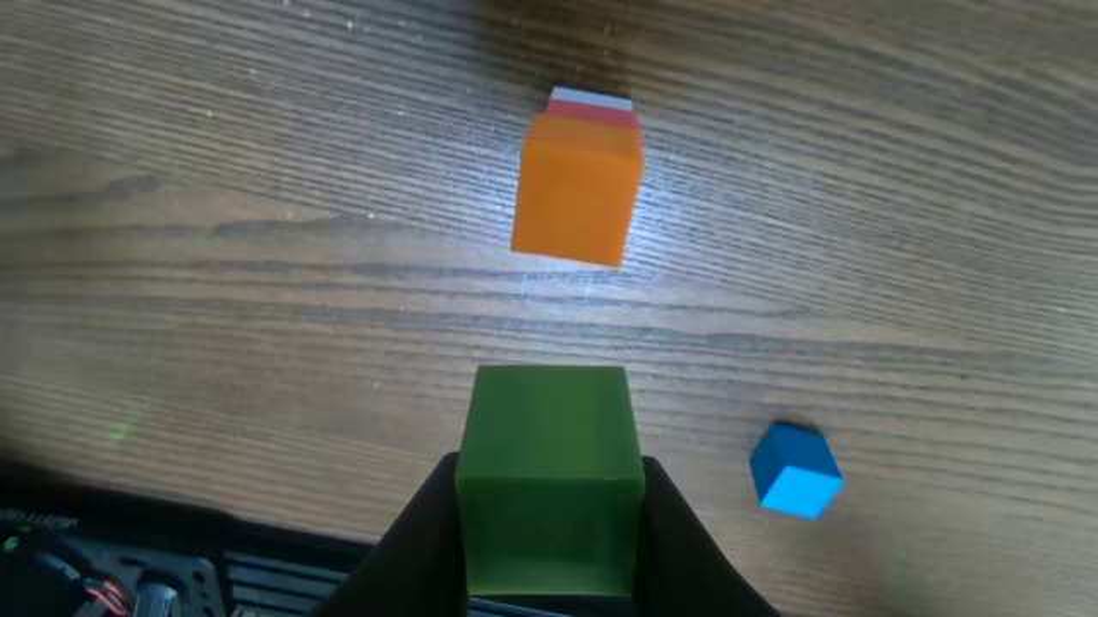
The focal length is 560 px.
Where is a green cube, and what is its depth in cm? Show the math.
Location: (551, 472)
Edges: (457, 481), (644, 481)
Apparent size = 644 − 457 = 187 px
Real size ≈ 2.5 cm
Depth = focal length × real size / apparent size = 560 × 2.5 / 187 = 7.5 cm
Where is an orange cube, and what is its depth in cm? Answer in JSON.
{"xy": [580, 172], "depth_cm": 12.0}
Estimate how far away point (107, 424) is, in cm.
28.4
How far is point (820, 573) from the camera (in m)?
0.298
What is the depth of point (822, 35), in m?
0.169
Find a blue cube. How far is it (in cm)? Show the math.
Location: (795, 470)
Edges: (785, 511), (807, 430)
Apparent size = √((807 − 785)² + (511 − 430)²) = 84 px
Real size ≈ 3.6 cm
Depth = focal length × real size / apparent size = 560 × 3.6 / 84 = 24.0 cm
